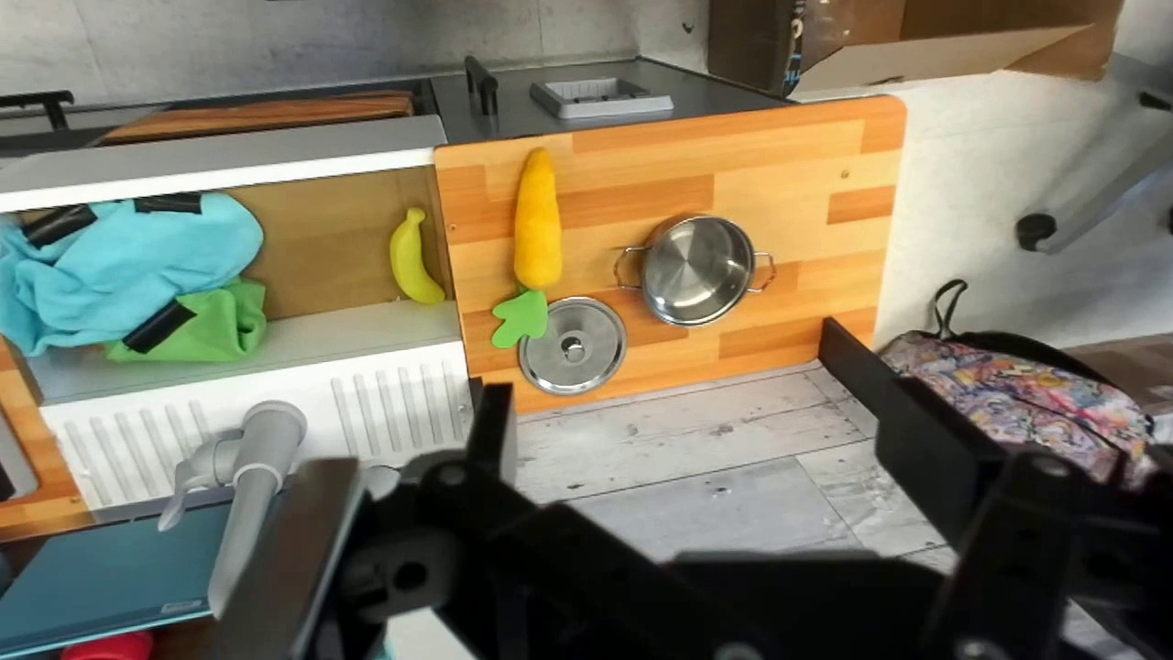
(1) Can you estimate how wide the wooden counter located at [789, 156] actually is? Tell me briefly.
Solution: It's about 239 millimetres across.
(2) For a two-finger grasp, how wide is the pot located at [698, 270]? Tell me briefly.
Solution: I'd put it at 98 millimetres.
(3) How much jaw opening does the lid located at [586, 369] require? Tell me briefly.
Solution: I'd say 95 millimetres.
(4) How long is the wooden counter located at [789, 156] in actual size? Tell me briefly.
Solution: 396 millimetres or so.
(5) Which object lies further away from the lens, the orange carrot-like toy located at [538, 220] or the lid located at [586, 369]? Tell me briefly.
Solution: That would be the lid.
